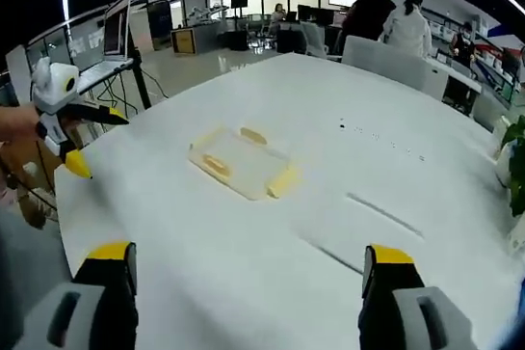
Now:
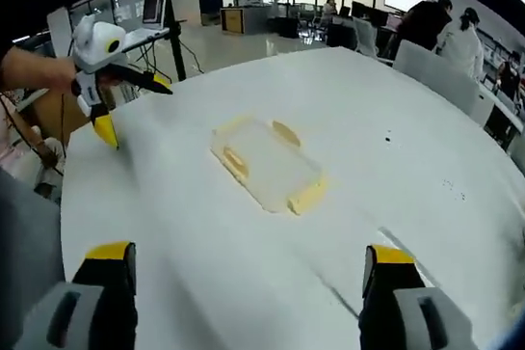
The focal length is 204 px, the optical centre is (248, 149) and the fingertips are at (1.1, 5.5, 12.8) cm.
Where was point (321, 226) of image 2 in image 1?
[298, 202]
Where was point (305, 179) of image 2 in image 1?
[277, 169]
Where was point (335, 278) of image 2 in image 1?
[320, 237]
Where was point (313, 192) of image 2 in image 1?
[285, 177]
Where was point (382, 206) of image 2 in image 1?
[348, 178]
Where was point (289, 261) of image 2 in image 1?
[278, 234]
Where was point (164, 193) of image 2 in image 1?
[155, 206]
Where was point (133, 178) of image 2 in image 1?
[121, 201]
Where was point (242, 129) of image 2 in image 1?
[216, 139]
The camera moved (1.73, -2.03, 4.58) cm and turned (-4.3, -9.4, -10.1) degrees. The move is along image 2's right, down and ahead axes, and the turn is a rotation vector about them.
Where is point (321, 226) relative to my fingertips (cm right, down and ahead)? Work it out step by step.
Match in image 1: (298, 202)
Lens distortion: too large to triangulate
Depth ≈ 22.2 cm
Right of the camera ≈ 8.8 cm
Down from the camera ≈ 9.2 cm
From the fingertips = (right, down, depth) - fingertips = (8.8, 9.2, 22.2) - (1.1, 5.5, 12.8) = (7.7, 3.7, 9.4) cm
Between the fingers? no
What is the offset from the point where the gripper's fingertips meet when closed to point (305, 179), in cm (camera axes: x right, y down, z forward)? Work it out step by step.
Match in image 1: (277, 169)
Lens distortion: too large to triangulate
Depth ≈ 27.4 cm
Right of the camera ≈ 8.0 cm
Down from the camera ≈ 4.2 cm
From the fingertips = (right, down, depth) - fingertips = (8.0, 4.2, 27.4) - (1.1, 5.5, 12.8) = (6.9, -1.3, 14.6) cm
Between the fingers? no
